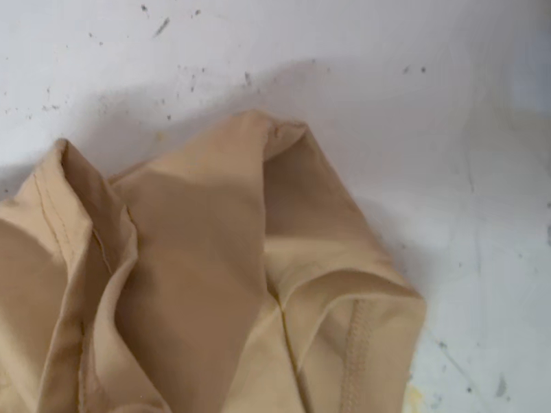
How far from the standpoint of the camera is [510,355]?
20.3 cm

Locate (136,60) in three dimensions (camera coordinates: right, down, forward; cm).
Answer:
(-6.7, -6.7, 21.6)

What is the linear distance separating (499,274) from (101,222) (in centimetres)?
15.0

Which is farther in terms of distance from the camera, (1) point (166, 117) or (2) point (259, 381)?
(1) point (166, 117)

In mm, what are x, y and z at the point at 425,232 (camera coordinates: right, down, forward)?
(54, 9, 206)

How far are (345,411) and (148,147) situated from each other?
0.428 feet

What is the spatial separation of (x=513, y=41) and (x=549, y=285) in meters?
0.09

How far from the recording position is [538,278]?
0.669 ft

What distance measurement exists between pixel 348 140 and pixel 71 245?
0.401 feet

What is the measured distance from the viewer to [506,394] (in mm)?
202

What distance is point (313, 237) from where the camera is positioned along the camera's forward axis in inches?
7.50

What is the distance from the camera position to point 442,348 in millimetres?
204

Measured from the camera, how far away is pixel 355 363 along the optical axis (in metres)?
0.20

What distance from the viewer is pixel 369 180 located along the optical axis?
208 mm

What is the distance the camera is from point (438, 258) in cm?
20.6

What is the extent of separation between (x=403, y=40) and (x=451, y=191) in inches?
2.34

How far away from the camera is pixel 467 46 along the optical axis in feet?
0.69

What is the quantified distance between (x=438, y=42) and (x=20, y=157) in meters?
0.20

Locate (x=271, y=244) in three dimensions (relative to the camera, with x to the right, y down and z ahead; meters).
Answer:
(-0.003, 0.014, 0.189)
